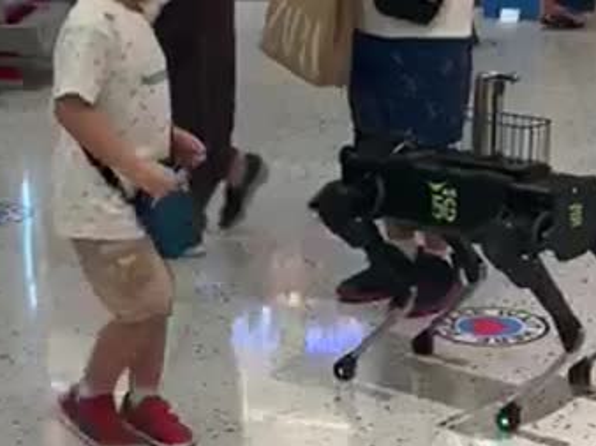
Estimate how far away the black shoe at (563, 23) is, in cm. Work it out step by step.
Opposite edges: (541, 21), (584, 21)
Real size across the view ≈ 23.5 cm
Size in pixels = 584 − 541 = 43 px
Focal length ≈ 1480 px
Distance from the camera = focal length × real size ÷ size in pixels = 1480 × 23.5 ÷ 43 = 808.8 cm
